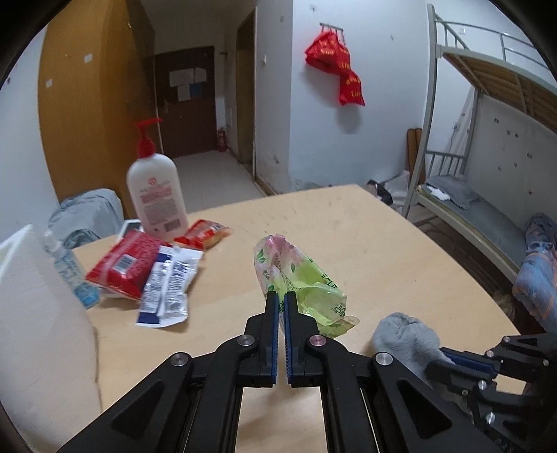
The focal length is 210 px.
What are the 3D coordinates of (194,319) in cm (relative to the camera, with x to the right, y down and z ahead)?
(-9.8, 8.8, 22.3)

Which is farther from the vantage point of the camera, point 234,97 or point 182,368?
point 234,97

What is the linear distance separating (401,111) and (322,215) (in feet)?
6.578

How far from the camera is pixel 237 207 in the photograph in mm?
418

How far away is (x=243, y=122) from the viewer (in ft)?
8.103

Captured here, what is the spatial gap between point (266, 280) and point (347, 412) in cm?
9.6

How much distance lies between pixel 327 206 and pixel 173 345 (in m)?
0.365

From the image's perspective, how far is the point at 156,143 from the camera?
2.703 m

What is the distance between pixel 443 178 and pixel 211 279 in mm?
1787

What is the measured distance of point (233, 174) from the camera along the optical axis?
2594mm

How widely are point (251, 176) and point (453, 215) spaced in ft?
7.114

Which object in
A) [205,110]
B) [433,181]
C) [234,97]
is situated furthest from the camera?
[205,110]

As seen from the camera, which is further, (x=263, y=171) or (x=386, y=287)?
(x=263, y=171)

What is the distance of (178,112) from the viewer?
2897mm

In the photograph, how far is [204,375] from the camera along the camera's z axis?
6.4 centimetres

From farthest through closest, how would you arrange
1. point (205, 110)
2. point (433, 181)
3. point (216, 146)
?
point (216, 146) > point (205, 110) > point (433, 181)

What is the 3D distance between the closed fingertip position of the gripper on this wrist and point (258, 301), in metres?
0.124

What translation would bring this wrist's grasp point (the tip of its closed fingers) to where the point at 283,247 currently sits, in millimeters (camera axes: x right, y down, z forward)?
(3, -32, 7)

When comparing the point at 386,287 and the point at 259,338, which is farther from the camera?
the point at 386,287

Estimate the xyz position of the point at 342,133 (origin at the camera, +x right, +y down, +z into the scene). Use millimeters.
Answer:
(503, -872, 1506)

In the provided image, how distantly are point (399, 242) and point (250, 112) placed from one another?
2.707 metres

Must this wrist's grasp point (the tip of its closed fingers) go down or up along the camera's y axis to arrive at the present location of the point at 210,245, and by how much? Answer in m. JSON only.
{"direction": "up", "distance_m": 0.030}

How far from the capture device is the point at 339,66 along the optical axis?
1038 mm

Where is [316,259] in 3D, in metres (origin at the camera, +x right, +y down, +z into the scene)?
(0.053, 0.023, 0.307)

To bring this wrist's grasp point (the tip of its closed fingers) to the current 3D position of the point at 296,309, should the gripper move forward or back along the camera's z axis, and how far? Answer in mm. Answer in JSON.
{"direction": "back", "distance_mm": 27}

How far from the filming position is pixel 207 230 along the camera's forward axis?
1.020 ft

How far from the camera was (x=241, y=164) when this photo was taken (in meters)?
2.877
